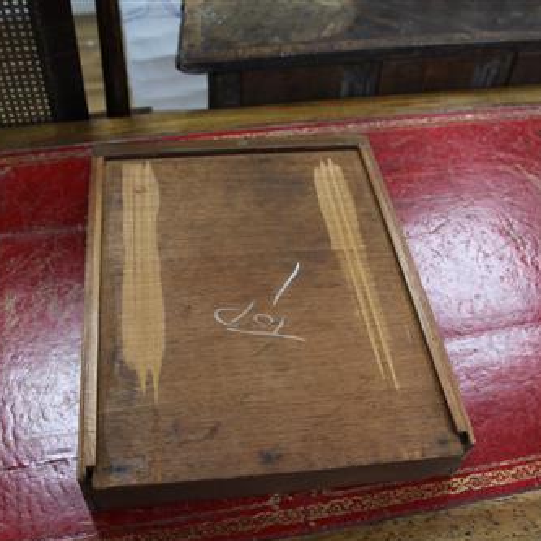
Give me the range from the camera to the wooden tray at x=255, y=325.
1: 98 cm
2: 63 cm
1
